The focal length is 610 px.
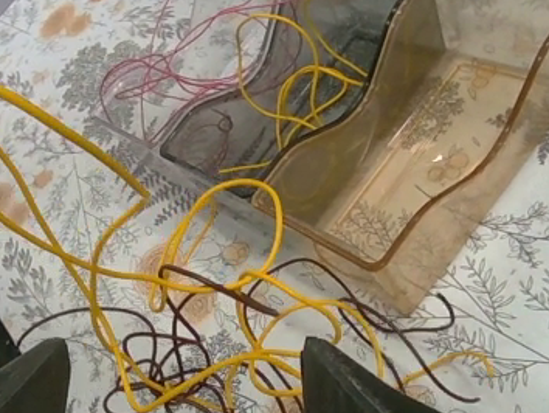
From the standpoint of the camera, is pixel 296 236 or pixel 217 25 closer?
pixel 296 236

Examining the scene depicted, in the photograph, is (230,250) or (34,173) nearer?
(230,250)

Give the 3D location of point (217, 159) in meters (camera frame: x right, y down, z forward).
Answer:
(-0.038, -0.031, 0.410)

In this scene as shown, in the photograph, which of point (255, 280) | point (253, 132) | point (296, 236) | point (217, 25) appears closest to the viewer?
point (296, 236)

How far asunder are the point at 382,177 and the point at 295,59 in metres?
0.102

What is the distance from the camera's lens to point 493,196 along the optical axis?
326 millimetres

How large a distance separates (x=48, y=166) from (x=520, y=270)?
37.8 cm

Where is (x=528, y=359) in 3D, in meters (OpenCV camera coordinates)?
(0.112, 0.069, 0.283)

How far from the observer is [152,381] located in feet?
1.166

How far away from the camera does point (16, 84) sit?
0.608m

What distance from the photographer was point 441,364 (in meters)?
0.296

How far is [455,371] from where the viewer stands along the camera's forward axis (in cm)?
29.2

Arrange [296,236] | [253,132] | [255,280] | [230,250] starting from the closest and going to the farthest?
1. [296,236]
2. [255,280]
3. [230,250]
4. [253,132]

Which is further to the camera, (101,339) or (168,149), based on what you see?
(101,339)

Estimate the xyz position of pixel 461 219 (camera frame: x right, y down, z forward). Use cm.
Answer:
(8.9, 0.7, 31.0)

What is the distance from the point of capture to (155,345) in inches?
14.50

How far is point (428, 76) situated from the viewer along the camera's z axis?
0.386 meters

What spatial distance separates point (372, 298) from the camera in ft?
1.075

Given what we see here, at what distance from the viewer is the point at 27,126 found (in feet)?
1.833

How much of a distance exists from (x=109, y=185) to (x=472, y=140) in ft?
0.851

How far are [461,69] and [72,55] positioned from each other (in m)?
0.371

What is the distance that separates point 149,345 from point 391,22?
229 millimetres

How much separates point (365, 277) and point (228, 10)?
0.303 metres
